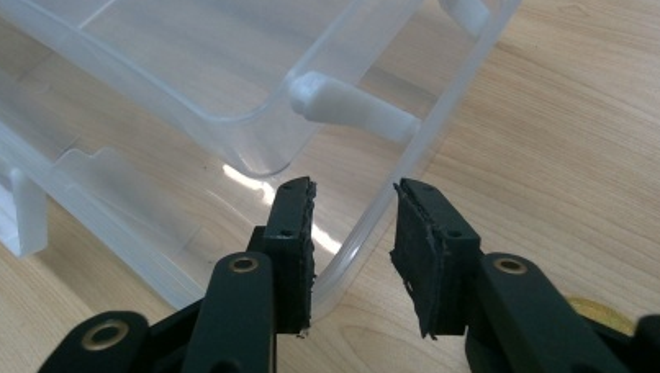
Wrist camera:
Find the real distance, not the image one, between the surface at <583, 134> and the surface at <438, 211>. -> 195 mm.
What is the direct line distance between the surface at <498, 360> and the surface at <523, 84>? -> 228 mm.
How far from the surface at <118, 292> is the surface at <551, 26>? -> 339 mm.
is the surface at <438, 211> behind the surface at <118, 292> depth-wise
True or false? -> False.
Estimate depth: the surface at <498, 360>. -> 64 mm.
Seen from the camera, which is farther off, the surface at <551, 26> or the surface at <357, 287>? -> The surface at <551, 26>.
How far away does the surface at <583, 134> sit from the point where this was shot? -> 222 mm.
